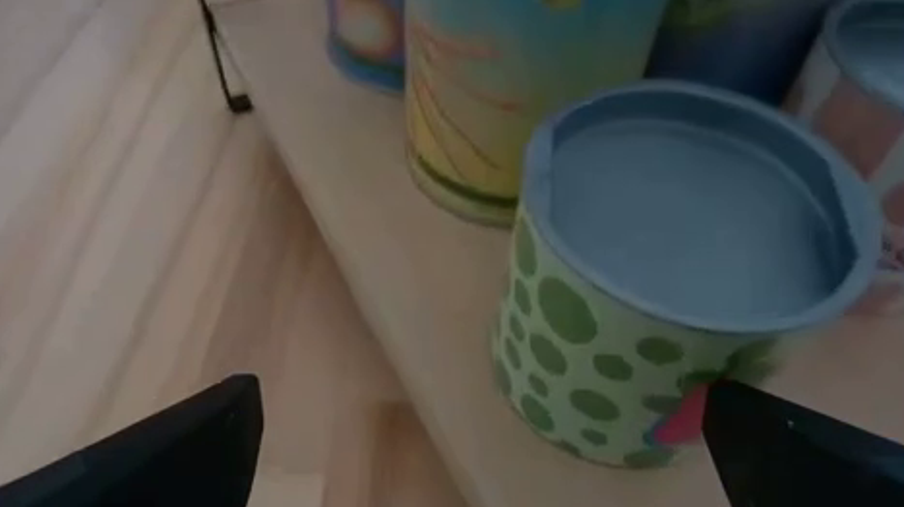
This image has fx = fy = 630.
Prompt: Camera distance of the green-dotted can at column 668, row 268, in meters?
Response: 0.110 m.

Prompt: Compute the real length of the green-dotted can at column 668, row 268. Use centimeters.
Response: 8.1 cm.

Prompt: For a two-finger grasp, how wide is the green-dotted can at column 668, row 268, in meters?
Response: 0.057 m.

